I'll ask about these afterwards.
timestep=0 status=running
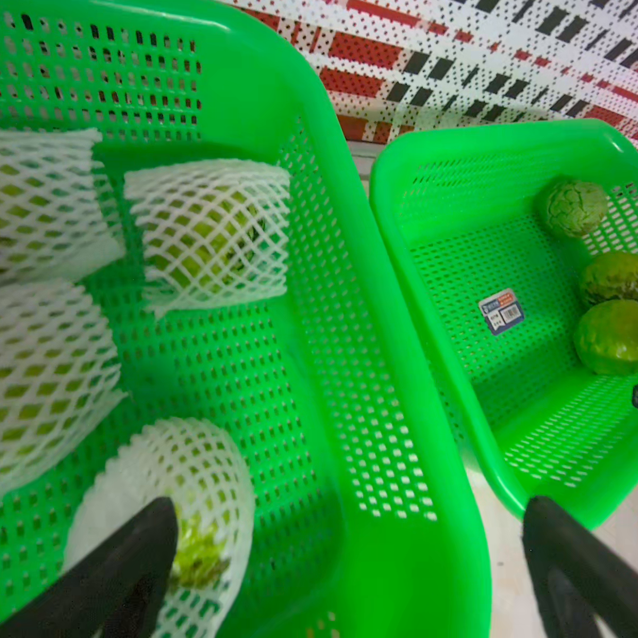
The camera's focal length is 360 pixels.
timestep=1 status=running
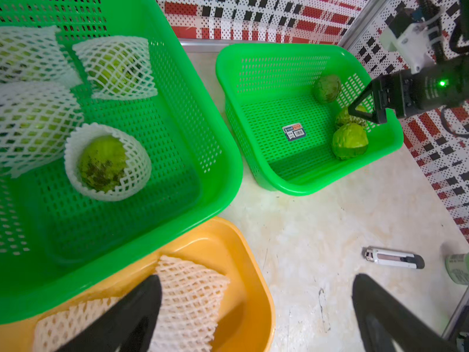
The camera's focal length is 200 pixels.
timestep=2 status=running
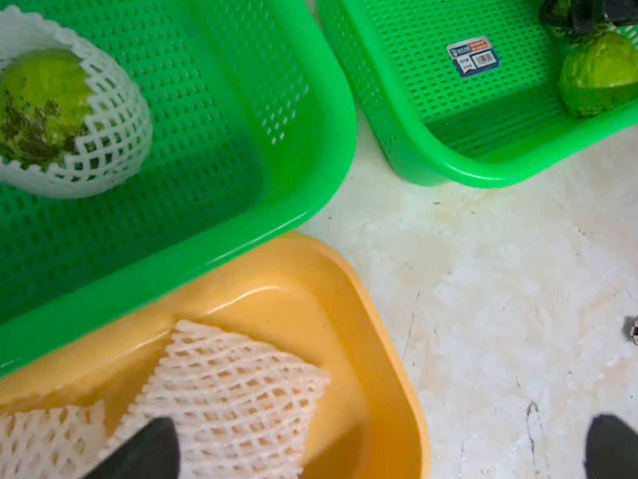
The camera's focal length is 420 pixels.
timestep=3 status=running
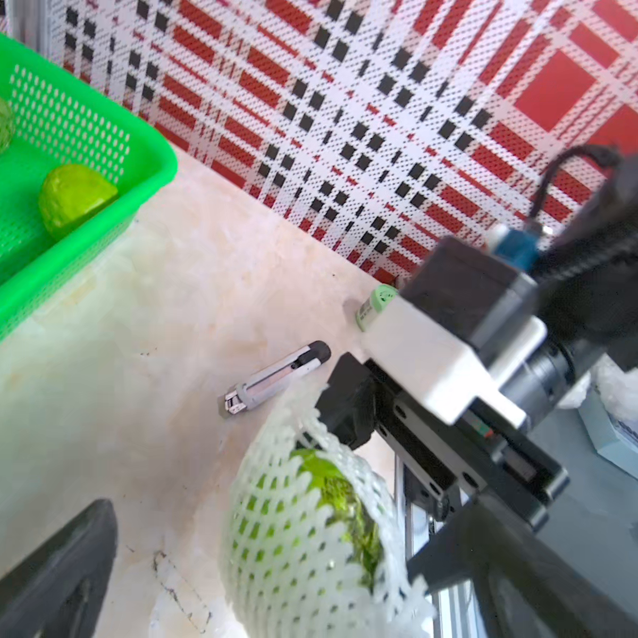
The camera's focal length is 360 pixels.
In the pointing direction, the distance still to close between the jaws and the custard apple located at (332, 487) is 1.2 inches.
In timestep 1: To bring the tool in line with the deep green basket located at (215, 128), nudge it left.
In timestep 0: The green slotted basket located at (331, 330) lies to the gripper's left.
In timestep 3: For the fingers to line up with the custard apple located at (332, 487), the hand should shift 0.6 inches right.
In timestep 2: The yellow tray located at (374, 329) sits 5.6 inches from the gripper's fingertips.
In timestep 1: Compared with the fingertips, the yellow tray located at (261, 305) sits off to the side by 0.2 inches right.
